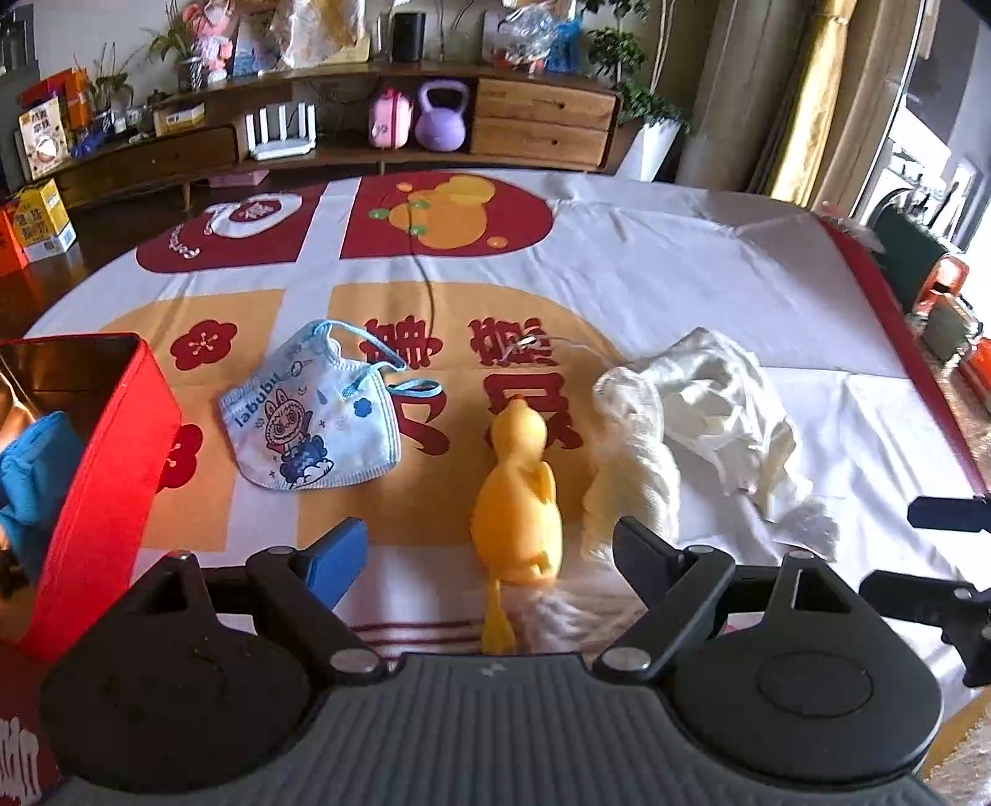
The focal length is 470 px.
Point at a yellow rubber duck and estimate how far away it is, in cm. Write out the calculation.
Position in the image: (518, 490)
Edge pixels: (469, 529), (562, 520)
Span in the image = √((562 − 469)² + (529 − 520)²) = 93 px
True span ≈ 4.1 cm
Distance from the camera = focal length × true span ÷ span in the image = 470 × 4.1 ÷ 93 = 20.7 cm
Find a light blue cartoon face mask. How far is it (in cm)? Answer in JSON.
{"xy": [316, 416], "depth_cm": 23.2}
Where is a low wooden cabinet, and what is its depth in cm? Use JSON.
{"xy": [539, 124], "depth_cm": 140.0}
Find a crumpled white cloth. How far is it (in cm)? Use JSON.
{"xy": [719, 397], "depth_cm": 25.6}
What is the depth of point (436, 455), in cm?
24.9
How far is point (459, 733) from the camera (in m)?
0.04
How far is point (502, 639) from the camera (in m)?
0.18
